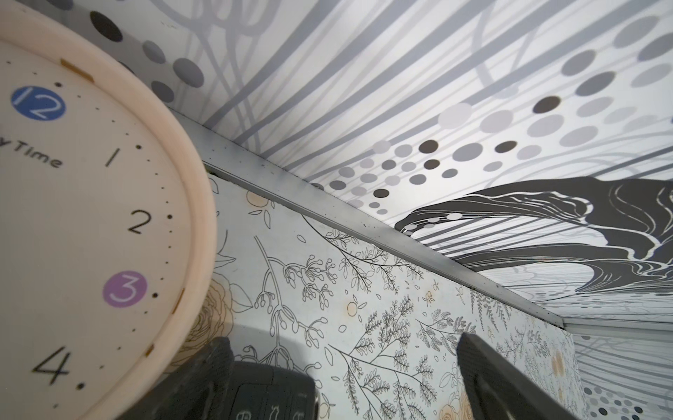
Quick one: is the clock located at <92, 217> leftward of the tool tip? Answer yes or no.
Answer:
yes
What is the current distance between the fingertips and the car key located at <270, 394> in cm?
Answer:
4.2
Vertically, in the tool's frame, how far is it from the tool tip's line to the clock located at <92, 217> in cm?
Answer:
5.1 up
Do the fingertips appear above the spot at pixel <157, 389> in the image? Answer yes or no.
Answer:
yes
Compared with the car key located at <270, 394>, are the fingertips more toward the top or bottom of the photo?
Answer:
top
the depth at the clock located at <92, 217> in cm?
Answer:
7.7
